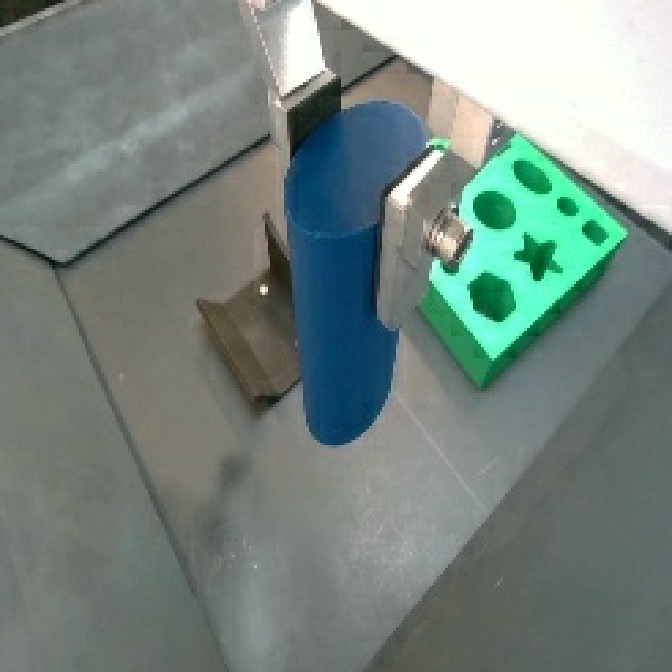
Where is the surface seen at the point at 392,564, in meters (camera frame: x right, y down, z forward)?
(0.052, 0.160, 0.397)

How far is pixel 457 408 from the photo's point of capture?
46.3 centimetres

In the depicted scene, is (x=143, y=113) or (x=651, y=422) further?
(x=143, y=113)

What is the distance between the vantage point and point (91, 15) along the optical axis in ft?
1.780

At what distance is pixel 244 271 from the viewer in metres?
0.544

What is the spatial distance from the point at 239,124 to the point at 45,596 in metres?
0.503

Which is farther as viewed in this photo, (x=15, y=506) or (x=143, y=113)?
(x=143, y=113)

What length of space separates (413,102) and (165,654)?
64.6 cm

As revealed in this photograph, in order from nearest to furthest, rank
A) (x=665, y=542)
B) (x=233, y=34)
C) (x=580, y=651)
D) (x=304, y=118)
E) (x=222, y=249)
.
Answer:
(x=304, y=118) < (x=580, y=651) < (x=665, y=542) < (x=222, y=249) < (x=233, y=34)

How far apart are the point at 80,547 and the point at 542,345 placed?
48.9cm

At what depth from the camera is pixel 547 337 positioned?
0.500 metres

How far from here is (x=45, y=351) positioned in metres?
0.445

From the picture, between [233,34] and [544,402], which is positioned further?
[233,34]

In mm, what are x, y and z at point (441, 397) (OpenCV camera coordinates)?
(116, 51, 469)

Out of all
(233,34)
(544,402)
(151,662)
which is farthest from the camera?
(233,34)

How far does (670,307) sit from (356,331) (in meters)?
0.519

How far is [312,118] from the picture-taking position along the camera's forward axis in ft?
0.442

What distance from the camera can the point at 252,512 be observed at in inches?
16.42

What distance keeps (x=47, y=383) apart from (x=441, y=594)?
40.6 cm

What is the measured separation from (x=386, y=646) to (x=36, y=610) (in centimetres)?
26.8

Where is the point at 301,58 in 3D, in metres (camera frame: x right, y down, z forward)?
(-0.010, -0.063, 0.127)

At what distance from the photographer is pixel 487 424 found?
1.490 ft

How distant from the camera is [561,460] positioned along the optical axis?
410 mm
